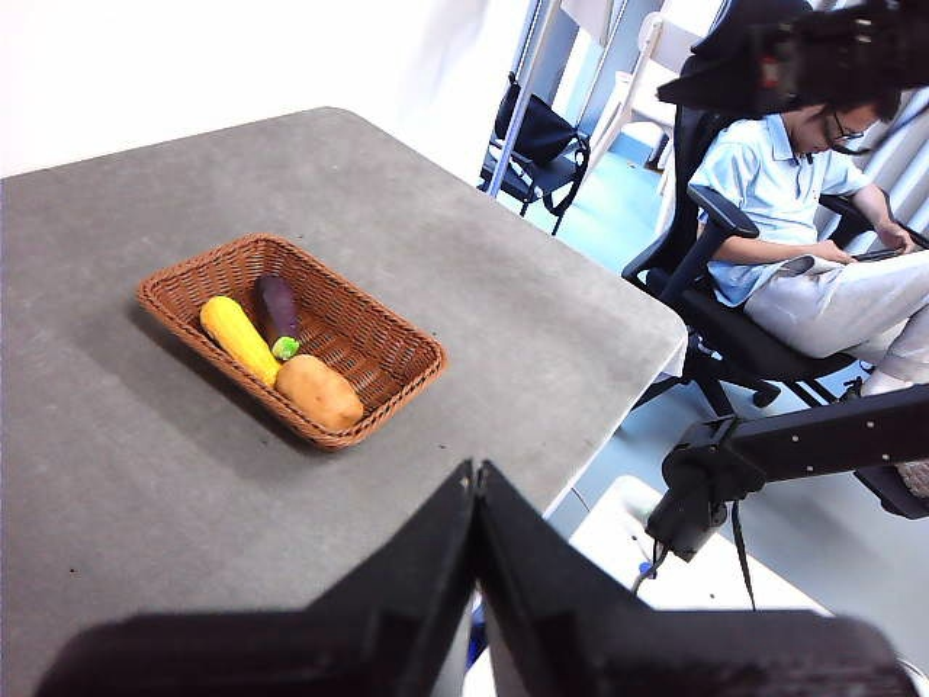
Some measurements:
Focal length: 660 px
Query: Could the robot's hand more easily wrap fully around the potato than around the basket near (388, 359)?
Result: yes
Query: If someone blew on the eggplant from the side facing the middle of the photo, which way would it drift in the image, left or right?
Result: left
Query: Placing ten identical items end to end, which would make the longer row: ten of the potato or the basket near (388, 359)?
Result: the basket
